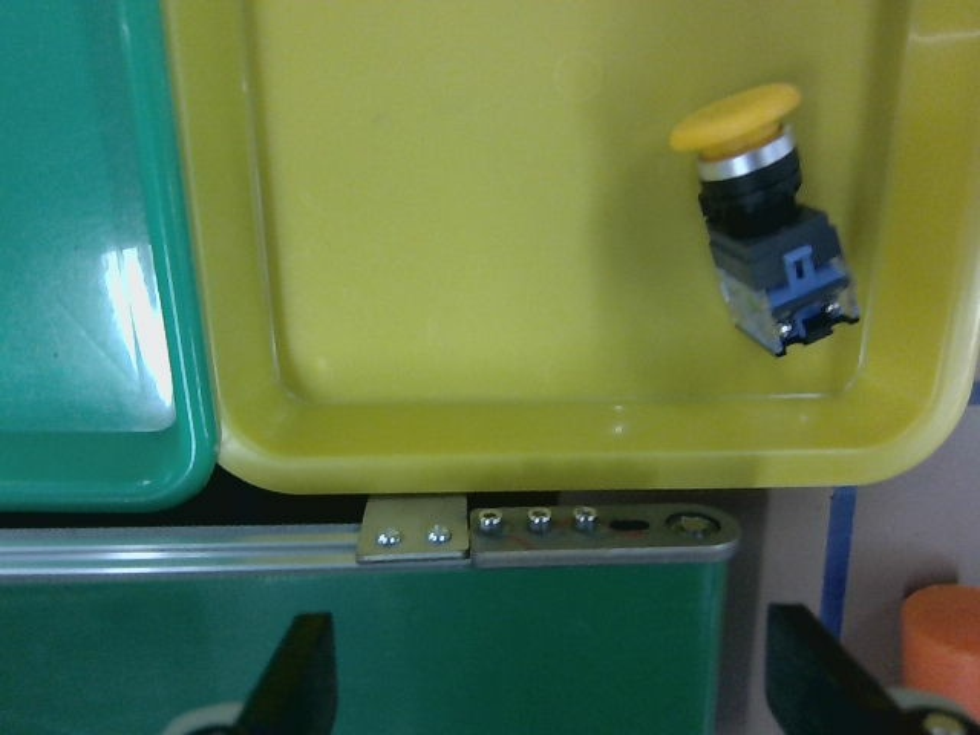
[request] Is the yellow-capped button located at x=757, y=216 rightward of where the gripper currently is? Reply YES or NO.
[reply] YES
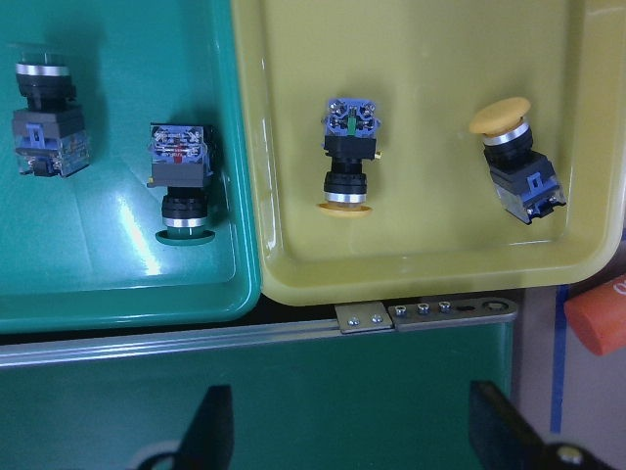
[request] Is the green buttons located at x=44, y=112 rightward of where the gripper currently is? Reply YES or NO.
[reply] NO
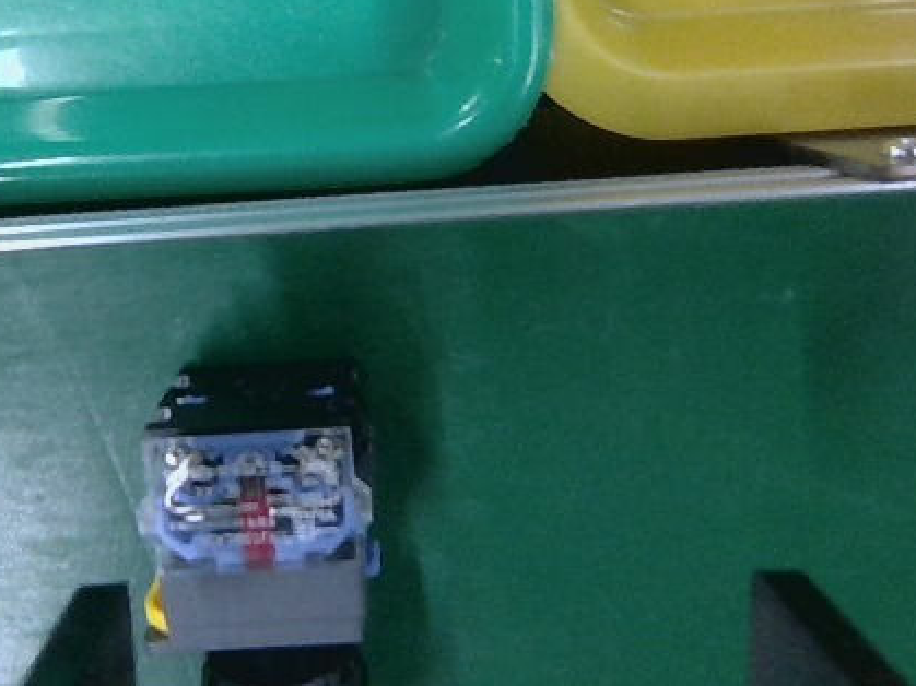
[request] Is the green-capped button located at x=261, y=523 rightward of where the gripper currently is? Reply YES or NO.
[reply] NO
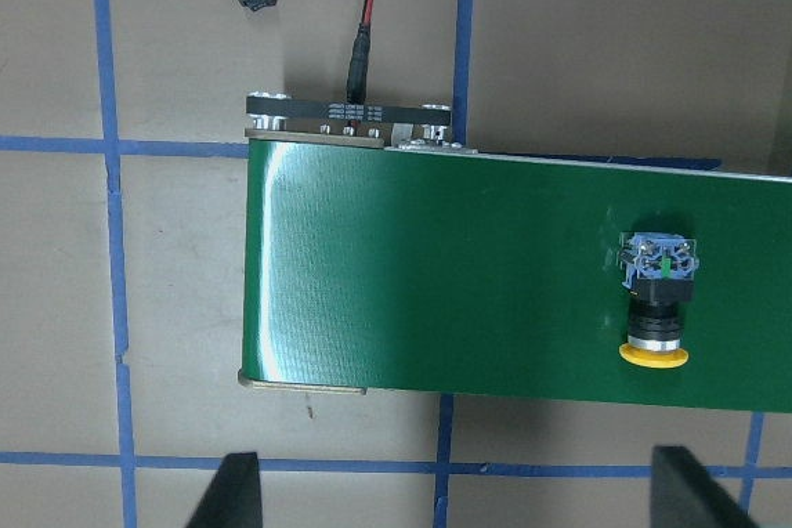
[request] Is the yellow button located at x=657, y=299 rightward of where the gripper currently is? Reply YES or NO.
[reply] YES
